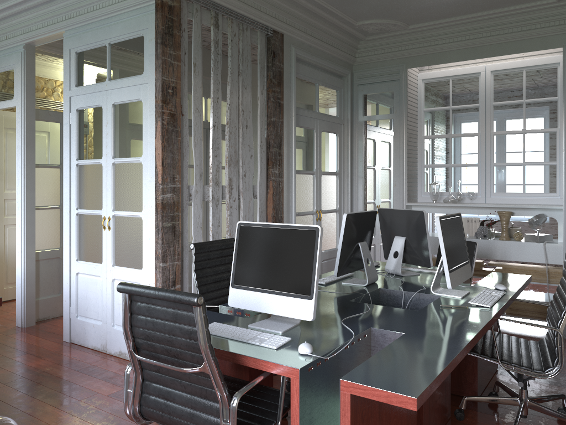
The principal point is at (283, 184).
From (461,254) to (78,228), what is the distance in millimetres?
3176

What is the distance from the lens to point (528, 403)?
2.80 m

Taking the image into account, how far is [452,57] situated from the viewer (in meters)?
5.04

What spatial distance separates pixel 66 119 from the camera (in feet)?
14.3

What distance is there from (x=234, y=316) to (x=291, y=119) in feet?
8.18

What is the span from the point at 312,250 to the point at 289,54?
9.29 ft

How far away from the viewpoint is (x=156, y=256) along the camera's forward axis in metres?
3.31

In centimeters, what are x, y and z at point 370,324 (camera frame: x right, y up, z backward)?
(42, -66, -234)

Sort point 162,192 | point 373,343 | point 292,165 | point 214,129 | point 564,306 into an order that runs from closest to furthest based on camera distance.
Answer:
point 373,343 → point 564,306 → point 162,192 → point 214,129 → point 292,165

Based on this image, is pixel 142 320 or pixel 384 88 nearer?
pixel 142 320

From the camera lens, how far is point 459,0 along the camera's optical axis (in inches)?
168

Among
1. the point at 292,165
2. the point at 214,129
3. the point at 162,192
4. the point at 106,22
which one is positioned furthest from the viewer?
the point at 292,165

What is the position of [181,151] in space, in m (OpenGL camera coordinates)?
(-0.72, 0.24, -3.49)

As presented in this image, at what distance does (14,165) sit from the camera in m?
5.95

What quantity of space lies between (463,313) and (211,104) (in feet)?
7.60

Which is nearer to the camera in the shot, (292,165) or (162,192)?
(162,192)

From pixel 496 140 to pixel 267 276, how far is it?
377 cm

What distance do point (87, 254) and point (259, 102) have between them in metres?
1.98

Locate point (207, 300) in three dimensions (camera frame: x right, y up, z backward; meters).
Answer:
(-0.48, -0.73, -3.11)

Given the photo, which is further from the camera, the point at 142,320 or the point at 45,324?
the point at 45,324

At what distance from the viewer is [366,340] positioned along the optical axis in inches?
88.3

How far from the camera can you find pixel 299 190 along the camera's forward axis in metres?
4.83

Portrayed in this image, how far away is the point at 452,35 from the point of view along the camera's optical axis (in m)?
4.93
